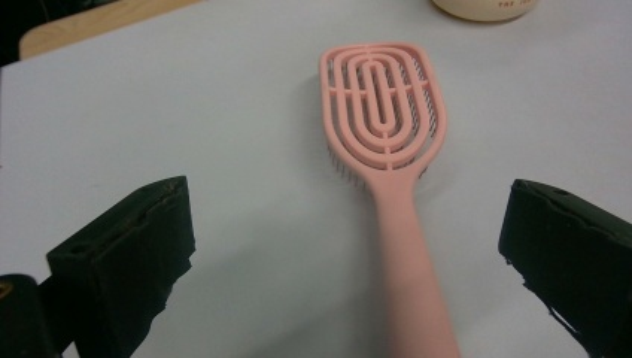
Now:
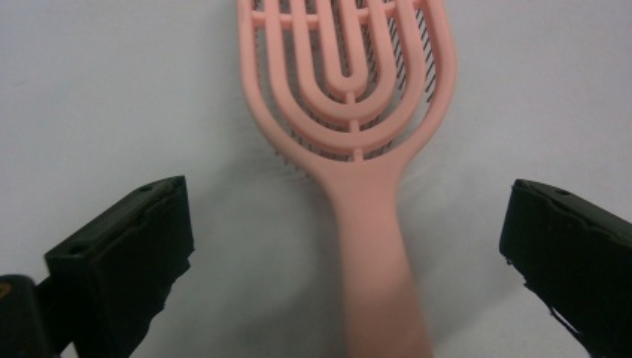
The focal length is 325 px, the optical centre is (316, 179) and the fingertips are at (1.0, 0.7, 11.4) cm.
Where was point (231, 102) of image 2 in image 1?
[307, 139]
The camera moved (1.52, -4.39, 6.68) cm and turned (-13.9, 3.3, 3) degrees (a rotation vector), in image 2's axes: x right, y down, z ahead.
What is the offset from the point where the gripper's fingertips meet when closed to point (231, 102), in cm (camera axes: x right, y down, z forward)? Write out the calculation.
In image 1: (307, 139)
Lens distortion: small
With the camera's turn undone = (307, 139) rotated by (13.9, -3.3, -3) degrees = (283, 56)
Shift in x = 283 − 231 = 52 px
Pixels from centre = 283 − 316 = -33 px
Depth = (focal length × move right − pixels from centre × move ahead) ÷ shift = (325 × 1.52 − (-33) × 6.68) ÷ 52 = (494 − (-220.44)) ÷ 52 = 714.44 ÷ 52 = 13.7 cm
Right of the camera = (x − centre x) × depth ÷ focal length = (231 − 316) × 13.7 ÷ 325 = -3.6 cm
Down from the camera = (y − centre y) × depth ÷ focal length = (102 − 179) × 13.7 ÷ 325 = -3.2 cm
Offset = (right, down, depth) − fingertips = (-3.6, -3.2, 13.7) − (1.0, 0.7, 11.4) = (-4.6, -3.9, 2.3) cm
Would the fingertips close on that exact spot? no
